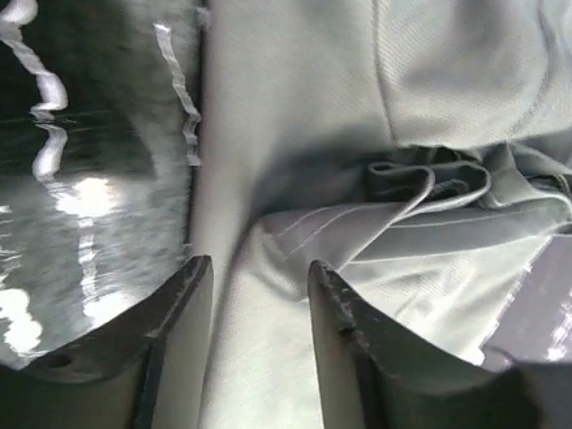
Q1. Point (362, 42) to point (364, 120), how far? Give it in centimeters.
A1. 2.8 cm

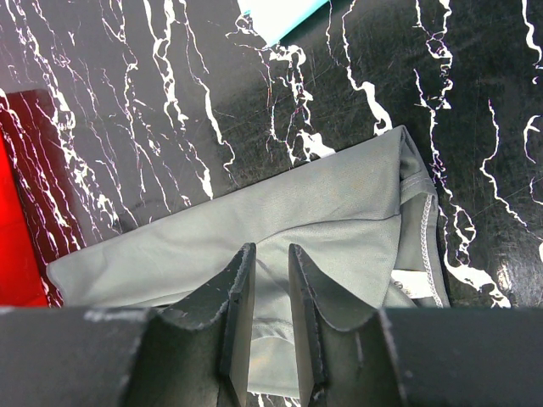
Q2. Point (357, 241) to point (249, 75), how far? Give it in centimeters.
A2. 16.2 cm

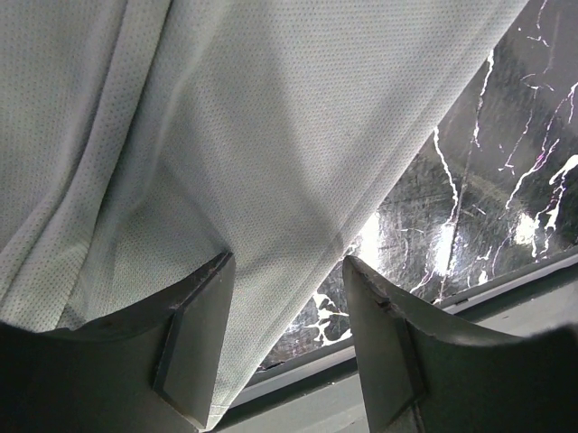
Q3. Point (460, 229) to point (175, 18), how far? Give it in centimeters.
A3. 17.2 cm

